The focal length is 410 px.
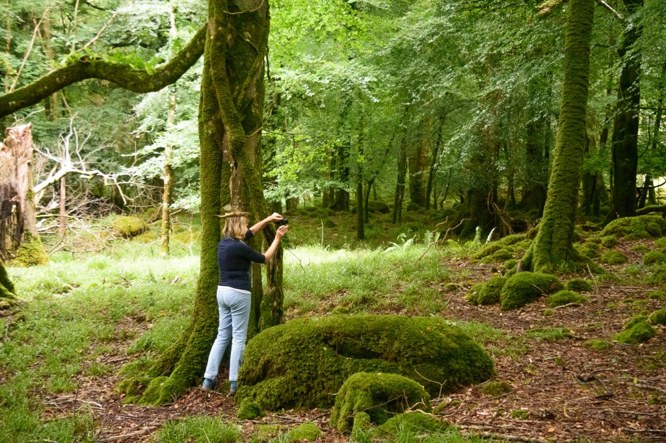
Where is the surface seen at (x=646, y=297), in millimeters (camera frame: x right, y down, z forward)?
(5216, 1270, 6883)

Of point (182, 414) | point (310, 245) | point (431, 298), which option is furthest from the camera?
point (310, 245)

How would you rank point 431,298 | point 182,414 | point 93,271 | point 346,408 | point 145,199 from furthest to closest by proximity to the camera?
point 145,199
point 93,271
point 431,298
point 182,414
point 346,408

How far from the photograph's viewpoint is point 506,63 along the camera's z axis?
39.6 ft

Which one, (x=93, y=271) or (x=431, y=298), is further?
(x=93, y=271)

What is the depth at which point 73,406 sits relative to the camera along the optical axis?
196 inches

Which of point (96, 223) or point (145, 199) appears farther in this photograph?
point (145, 199)

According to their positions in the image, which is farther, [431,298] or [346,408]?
[431,298]

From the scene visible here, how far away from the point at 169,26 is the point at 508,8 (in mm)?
12989

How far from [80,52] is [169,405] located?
5.07 m

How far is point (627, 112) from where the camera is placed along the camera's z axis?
42.0 feet

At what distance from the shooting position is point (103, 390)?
553 centimetres

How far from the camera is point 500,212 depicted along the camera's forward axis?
14.6 meters

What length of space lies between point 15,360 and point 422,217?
1993cm

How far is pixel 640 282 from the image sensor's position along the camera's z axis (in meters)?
7.75

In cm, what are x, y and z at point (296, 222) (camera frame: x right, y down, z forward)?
(-186, 5, 2134)

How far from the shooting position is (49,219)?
16.0 metres

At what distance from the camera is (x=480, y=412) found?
385 cm

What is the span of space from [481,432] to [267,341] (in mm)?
2734

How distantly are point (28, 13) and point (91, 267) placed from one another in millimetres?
16778

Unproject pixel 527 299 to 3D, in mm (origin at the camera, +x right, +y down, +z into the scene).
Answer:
(3513, 1406, 7492)

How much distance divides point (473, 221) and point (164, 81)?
13.4 metres

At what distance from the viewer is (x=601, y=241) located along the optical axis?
1095 cm
